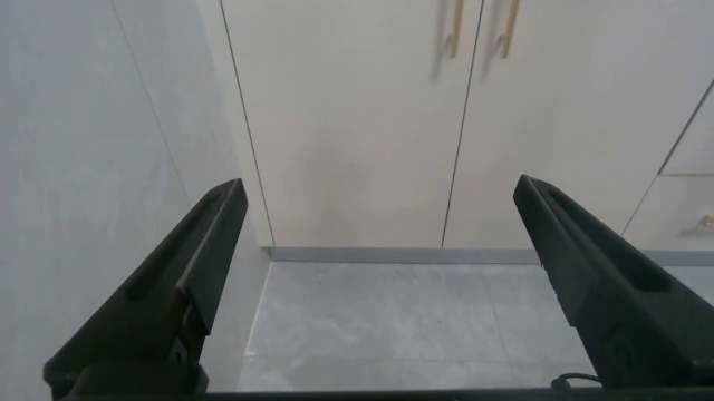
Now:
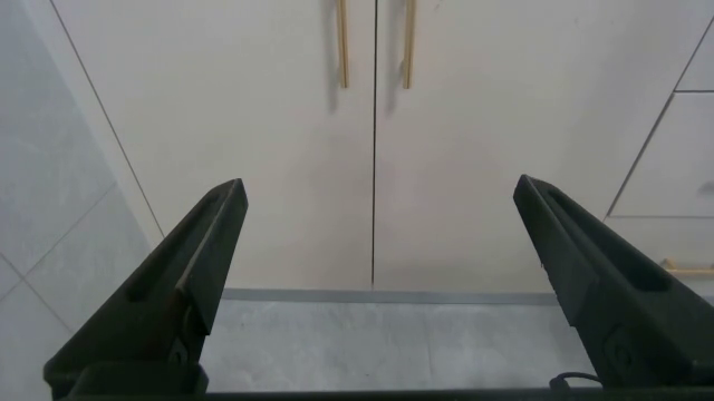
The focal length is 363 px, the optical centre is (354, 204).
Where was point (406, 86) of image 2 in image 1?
[504, 55]
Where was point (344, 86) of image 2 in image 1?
[451, 56]
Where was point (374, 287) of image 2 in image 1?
[443, 245]
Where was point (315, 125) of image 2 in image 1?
[420, 90]
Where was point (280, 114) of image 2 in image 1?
[393, 80]
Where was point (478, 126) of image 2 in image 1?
[558, 92]
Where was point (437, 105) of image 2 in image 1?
[527, 73]
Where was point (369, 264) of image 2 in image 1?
[445, 221]
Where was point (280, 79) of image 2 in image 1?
[399, 50]
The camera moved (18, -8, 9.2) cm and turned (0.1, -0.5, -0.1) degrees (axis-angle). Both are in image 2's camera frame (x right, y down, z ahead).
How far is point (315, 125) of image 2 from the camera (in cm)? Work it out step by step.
In image 1: (420, 90)
Lens distortion: small
With the camera's turn undone = (420, 90) rotated by (-0.1, 0.5, 0.1) degrees = (423, 91)
Shift in x = 423 - 315 = 108 px
Pixels from centre = 423 - 354 = 69 px
Depth = (focal length · move right - pixels from centre · move ahead) / shift = (363 · 18 - 69 · 9.2) / 108 = (6534 - 634.8) / 108 = 5899.2 / 108 = 54.6 cm
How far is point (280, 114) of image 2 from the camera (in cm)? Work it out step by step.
In image 1: (393, 80)
Lens distortion: small
With the camera's turn undone = (393, 80) rotated by (-0.1, 0.5, 0.1) degrees = (396, 81)
Shift in x = 396 - 280 = 116 px
Pixels from centre = 396 - 354 = 42 px
Depth = (focal length · move right - pixels from centre · move ahead) / shift = (363 · 18 - 42 · 9.2) / 116 = (6534 - 386.4) / 116 = 6147.6 / 116 = 53.0 cm
